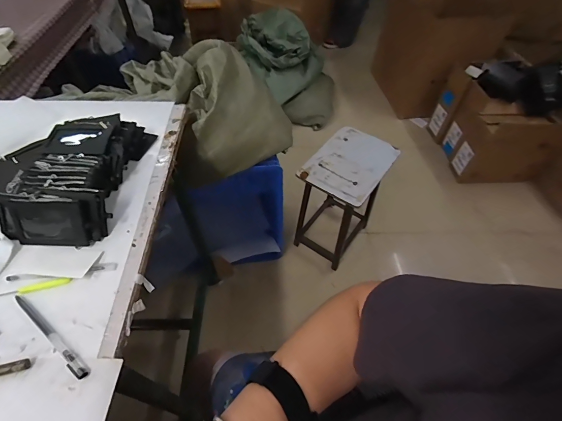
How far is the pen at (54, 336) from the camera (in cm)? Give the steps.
Opposite edges: (15, 295), (86, 376)
Real span across the line of sight ≈ 13.2 cm
Apparent span = sqrt((86 - 15)^2 + (376 - 295)^2) = 108 px
Focal length ≈ 310 px
Depth = focal length * real span / apparent span = 310 * 13.2 / 108 = 37.9 cm
